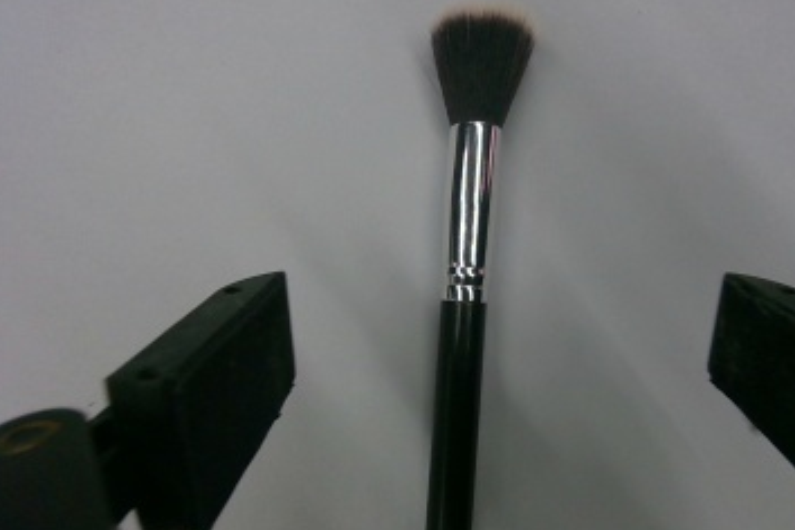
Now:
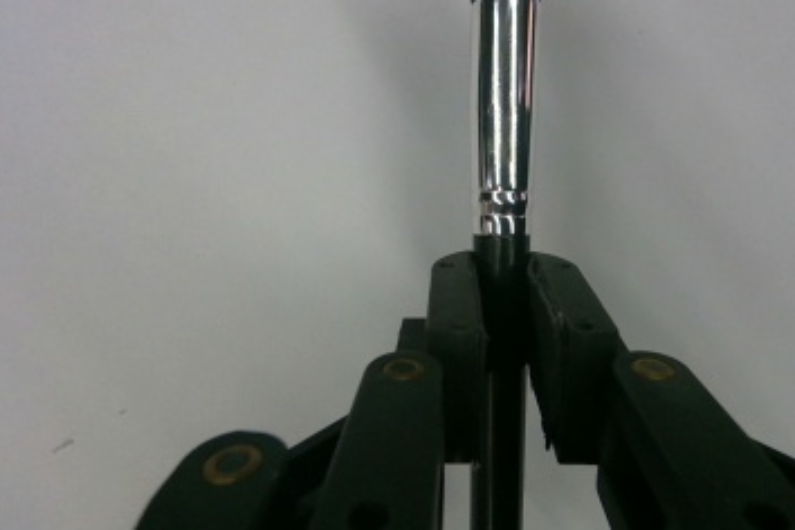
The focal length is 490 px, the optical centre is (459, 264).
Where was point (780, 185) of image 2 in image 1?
[784, 174]
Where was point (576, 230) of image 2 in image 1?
[571, 221]
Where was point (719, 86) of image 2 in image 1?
[715, 75]
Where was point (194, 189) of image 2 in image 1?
[175, 181]
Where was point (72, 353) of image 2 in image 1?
[38, 351]
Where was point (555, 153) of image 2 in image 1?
[548, 143]
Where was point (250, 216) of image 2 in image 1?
[231, 208]
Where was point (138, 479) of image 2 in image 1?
hidden
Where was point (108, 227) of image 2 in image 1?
[85, 220]
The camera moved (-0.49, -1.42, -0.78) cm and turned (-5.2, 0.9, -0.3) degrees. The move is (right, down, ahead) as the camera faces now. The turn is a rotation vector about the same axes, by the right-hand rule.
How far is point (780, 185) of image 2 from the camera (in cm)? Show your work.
In image 1: (784, 174)
Lens distortion: small
With the camera's turn undone = (784, 174) rotated by (5.2, -0.9, 0.3) degrees = (780, 130)
Parallax in y = 130 - 185 = -55 px
Pixels from centre = 130 - 264 = -134 px
Depth = (focal length × move down - pixels from centre × move ahead) / parallax = (490 × (-1.42) - (-134) × (-0.78)) / (-55) = (-695.8 - 104.52) / (-55) = -800.32 / (-55) = 14.6 cm
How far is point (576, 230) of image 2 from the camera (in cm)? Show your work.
In image 1: (571, 221)
Lens distortion: small
With the camera's turn undone = (571, 221) rotated by (5.2, -0.9, 0.3) degrees = (565, 177)
Parallax in y = 177 - 230 = -53 px
Pixels from centre = 177 - 264 = -87 px
Depth = (focal length × move down - pixels from centre × move ahead) / parallax = (490 × (-1.42) - (-87) × (-0.78)) / (-53) = (-695.8 - 67.86) / (-53) = -763.66 / (-53) = 14.4 cm
